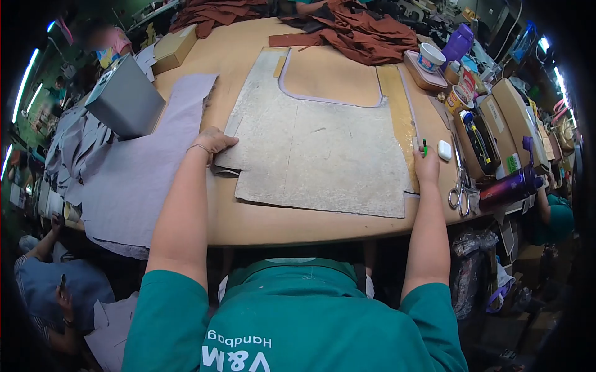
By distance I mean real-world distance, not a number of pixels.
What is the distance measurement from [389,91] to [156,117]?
68.5 cm

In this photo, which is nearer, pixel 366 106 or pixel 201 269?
pixel 201 269

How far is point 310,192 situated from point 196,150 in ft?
0.725

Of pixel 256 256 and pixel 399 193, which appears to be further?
pixel 256 256

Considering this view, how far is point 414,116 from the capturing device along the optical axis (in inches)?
16.74

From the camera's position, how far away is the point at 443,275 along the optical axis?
0.232 meters

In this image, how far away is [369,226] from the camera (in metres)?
0.346

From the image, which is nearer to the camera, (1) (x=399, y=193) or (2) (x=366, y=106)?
(1) (x=399, y=193)

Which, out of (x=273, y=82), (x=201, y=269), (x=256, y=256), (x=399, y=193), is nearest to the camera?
(x=201, y=269)

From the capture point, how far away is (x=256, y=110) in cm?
41.1

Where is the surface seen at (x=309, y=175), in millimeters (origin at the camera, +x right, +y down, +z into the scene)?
(27, -28, 376)

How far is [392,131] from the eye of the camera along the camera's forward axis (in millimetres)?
410

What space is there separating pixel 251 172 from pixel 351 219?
0.215 metres

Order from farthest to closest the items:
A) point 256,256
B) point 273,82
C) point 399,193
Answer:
point 273,82 → point 256,256 → point 399,193

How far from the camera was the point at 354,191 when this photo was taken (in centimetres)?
36.7

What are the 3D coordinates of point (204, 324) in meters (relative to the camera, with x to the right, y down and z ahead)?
(-0.094, 0.138, 0.143)

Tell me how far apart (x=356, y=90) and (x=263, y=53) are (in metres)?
0.322

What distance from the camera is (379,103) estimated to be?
17.13 inches

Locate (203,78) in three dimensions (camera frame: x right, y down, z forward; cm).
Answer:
(-26.4, -31.9, 43.0)

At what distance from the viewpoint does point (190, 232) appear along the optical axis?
0.218 m

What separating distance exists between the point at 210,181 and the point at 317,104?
11.88 inches

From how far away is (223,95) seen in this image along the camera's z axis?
0.447 meters

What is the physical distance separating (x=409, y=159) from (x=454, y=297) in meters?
0.495
